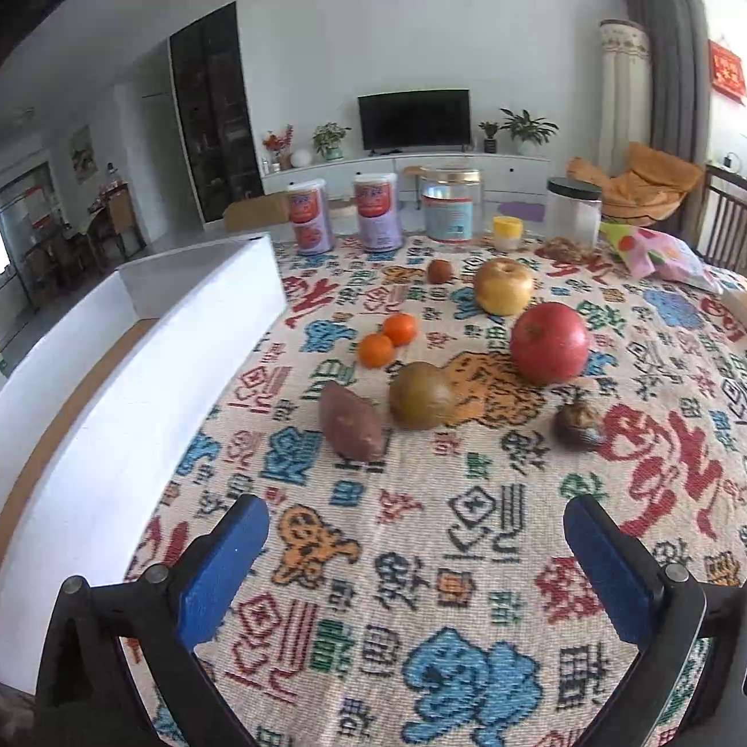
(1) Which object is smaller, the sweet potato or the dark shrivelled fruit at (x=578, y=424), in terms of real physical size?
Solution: the dark shrivelled fruit
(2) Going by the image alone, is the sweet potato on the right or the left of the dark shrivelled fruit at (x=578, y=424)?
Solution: left
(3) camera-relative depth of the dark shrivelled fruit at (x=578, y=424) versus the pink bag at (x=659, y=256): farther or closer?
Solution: closer
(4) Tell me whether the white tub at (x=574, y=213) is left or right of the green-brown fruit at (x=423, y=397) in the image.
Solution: right
